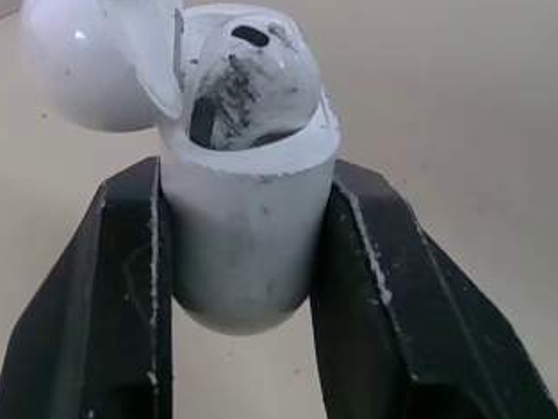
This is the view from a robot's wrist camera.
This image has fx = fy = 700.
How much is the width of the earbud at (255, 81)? 14mm
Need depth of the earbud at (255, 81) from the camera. 72mm
